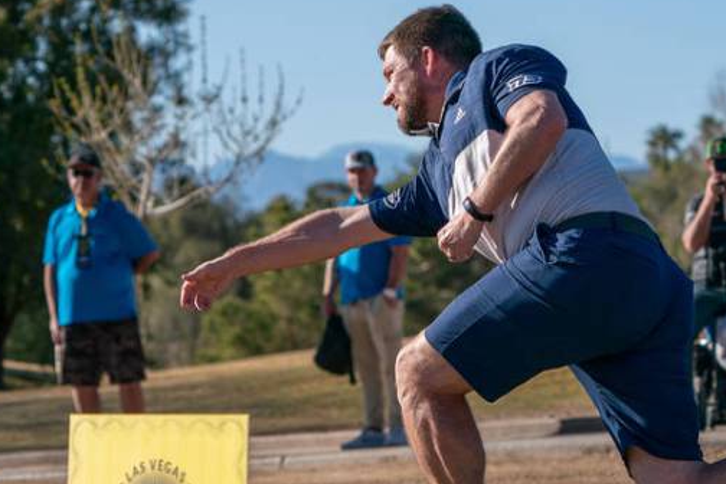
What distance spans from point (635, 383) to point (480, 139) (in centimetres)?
88

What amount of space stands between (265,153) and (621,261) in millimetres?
38600

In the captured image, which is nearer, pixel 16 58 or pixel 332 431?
pixel 332 431

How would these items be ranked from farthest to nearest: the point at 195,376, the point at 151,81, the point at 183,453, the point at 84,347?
the point at 151,81 → the point at 195,376 → the point at 84,347 → the point at 183,453

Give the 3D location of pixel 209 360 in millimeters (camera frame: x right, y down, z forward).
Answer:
(-5261, 4074, 61053)

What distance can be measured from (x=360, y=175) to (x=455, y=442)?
863 cm

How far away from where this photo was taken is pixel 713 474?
5.31 meters

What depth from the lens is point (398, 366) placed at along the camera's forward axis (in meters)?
5.77

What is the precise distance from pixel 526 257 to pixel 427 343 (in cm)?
42

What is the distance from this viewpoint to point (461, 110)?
18.3 ft

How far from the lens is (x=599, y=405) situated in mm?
5583

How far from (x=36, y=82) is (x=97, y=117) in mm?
4136

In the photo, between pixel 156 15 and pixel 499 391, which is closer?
pixel 499 391

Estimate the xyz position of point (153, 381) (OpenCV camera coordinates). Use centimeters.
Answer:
(-320, 212, 2718)

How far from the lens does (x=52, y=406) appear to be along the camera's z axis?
76.7ft

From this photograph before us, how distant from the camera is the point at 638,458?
17.9 feet

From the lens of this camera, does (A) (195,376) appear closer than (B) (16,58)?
Yes

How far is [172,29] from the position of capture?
158 feet

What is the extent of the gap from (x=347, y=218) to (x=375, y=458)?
921 centimetres

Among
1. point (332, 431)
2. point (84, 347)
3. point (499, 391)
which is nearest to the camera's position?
point (499, 391)

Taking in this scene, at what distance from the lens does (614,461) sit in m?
13.7

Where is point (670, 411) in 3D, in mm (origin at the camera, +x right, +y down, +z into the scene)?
(930, 512, 5412)

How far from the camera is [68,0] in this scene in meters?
46.9
